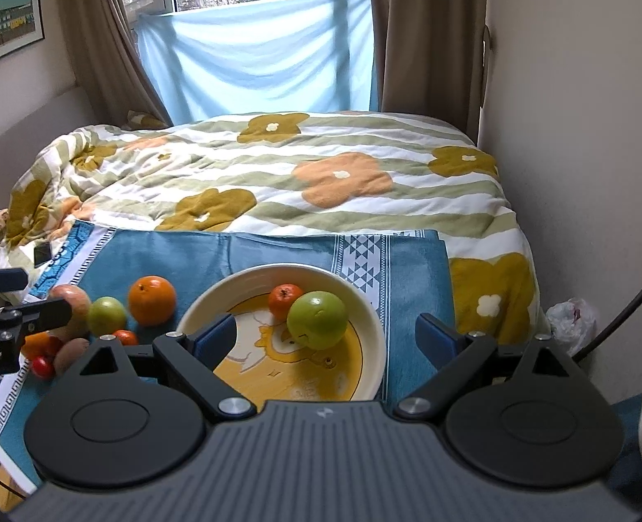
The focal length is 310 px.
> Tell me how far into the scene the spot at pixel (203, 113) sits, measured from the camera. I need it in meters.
1.531 meters
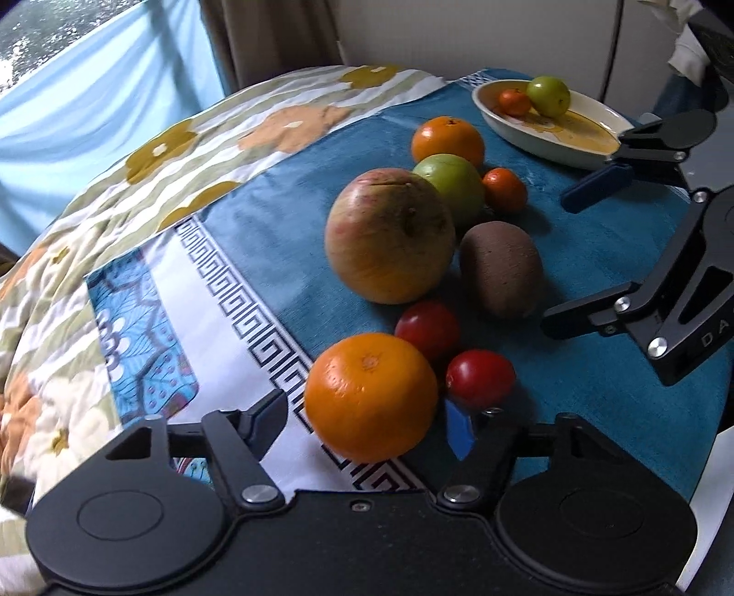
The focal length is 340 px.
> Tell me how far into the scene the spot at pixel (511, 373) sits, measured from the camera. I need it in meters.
0.152 meters
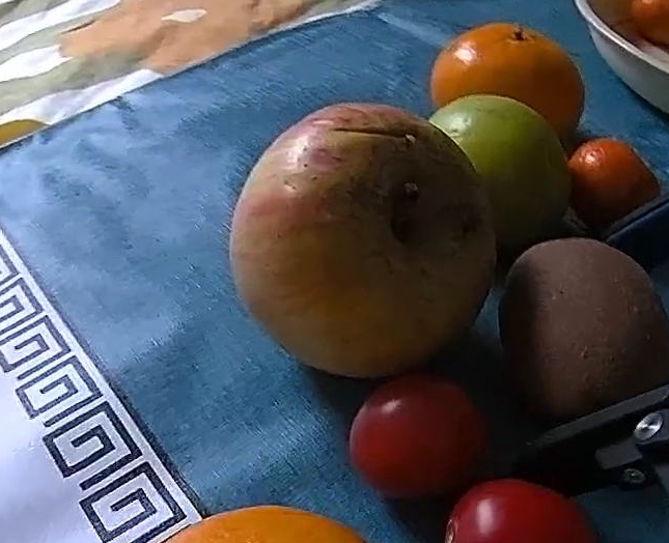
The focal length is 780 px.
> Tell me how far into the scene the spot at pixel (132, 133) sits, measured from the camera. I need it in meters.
0.336 meters
